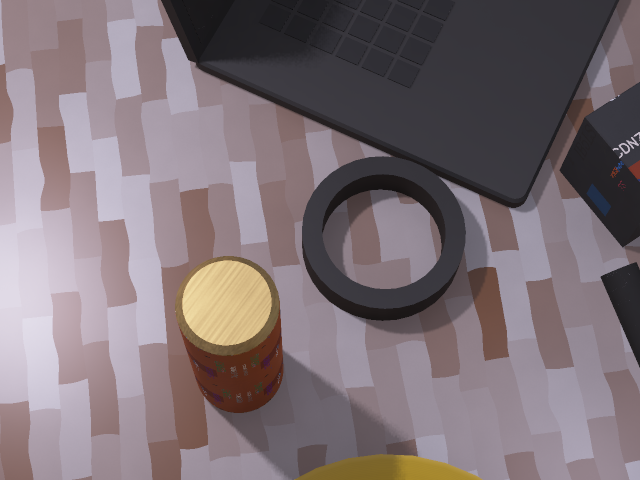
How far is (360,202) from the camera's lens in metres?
0.774

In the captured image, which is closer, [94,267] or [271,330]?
[271,330]

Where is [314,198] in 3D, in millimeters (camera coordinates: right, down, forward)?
(-3, -26, 749)

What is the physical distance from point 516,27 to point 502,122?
72 millimetres

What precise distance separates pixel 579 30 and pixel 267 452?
349mm

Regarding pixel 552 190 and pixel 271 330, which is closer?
pixel 271 330

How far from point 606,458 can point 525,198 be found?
6.63 inches

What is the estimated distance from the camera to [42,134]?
31.04 inches

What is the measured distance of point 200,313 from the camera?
0.605 metres

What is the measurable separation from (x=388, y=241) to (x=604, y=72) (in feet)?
0.630

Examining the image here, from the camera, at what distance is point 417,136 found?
0.778 m

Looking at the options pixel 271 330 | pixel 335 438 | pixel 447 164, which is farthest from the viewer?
pixel 447 164

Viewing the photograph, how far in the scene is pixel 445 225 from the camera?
743 millimetres

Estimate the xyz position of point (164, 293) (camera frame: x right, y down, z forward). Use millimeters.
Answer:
(-97, 33, 750)

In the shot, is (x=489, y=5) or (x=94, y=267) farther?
(x=489, y=5)

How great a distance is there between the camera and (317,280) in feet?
2.423

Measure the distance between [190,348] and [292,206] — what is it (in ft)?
0.581

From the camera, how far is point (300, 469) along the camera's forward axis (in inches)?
28.02

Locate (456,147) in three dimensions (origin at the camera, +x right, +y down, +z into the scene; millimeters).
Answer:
(88, -59, 776)

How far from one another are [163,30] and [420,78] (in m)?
0.178

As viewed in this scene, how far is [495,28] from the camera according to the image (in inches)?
31.82

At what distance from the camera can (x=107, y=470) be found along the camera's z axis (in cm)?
71.0

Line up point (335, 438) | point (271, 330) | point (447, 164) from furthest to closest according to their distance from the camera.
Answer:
point (447, 164)
point (335, 438)
point (271, 330)
